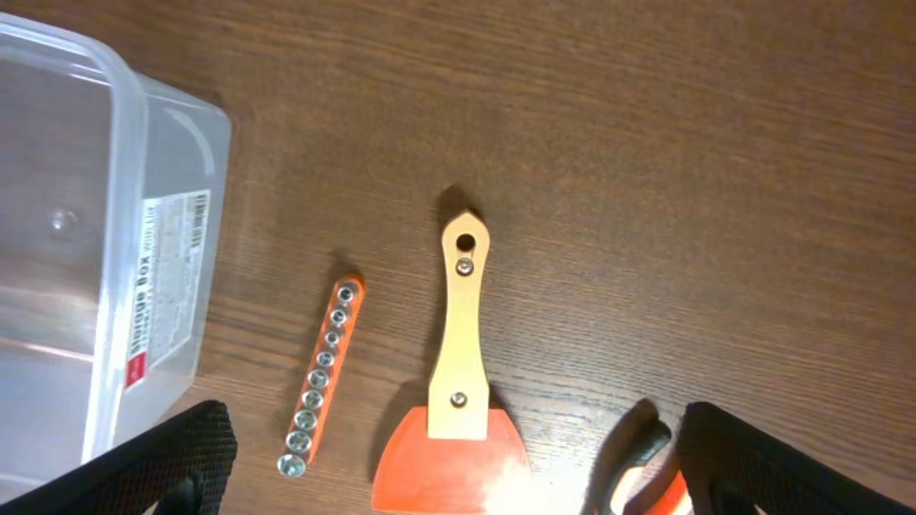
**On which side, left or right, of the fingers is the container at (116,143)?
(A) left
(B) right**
A

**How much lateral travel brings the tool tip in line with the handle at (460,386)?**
right: 3 mm

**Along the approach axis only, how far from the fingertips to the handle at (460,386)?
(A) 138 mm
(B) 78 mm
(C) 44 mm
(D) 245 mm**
A

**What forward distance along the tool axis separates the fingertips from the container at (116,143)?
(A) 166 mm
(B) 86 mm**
B

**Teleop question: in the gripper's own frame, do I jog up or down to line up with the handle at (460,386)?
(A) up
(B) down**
B

